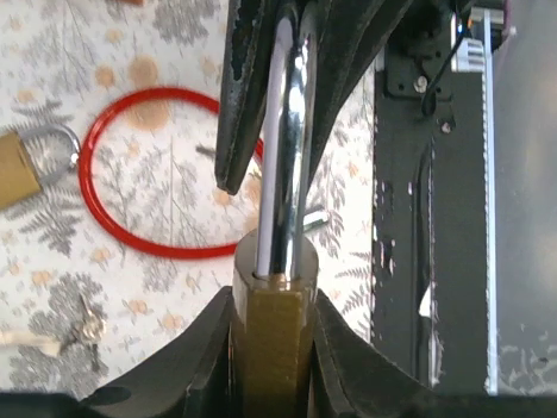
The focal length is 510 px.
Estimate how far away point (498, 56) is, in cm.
55.9
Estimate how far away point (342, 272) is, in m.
0.511
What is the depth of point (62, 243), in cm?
49.2
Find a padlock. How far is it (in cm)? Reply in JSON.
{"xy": [7, 179], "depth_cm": 48.0}
